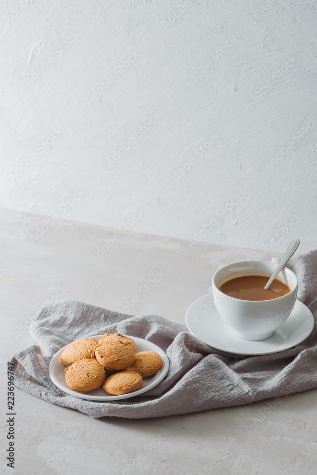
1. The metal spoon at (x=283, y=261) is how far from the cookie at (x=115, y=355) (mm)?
244 mm
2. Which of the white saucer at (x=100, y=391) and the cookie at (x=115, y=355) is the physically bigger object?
the white saucer
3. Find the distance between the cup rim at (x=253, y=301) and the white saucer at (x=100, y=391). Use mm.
207 mm
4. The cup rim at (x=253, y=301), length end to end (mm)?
103 mm
